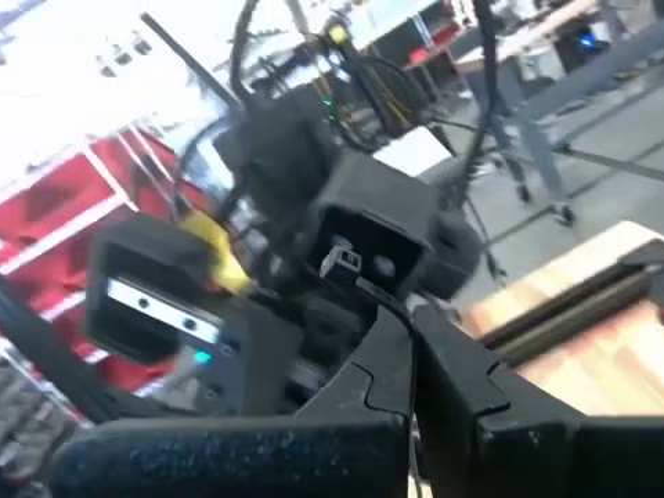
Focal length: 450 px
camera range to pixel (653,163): 241 centimeters
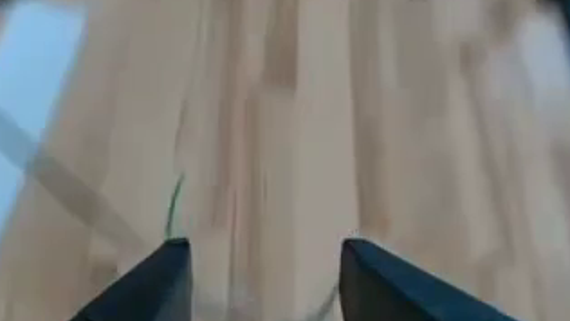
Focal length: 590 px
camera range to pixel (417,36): 53 centimeters
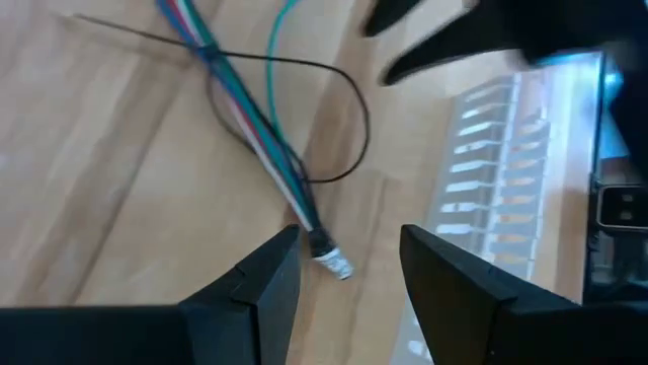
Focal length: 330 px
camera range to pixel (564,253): 31 centimeters
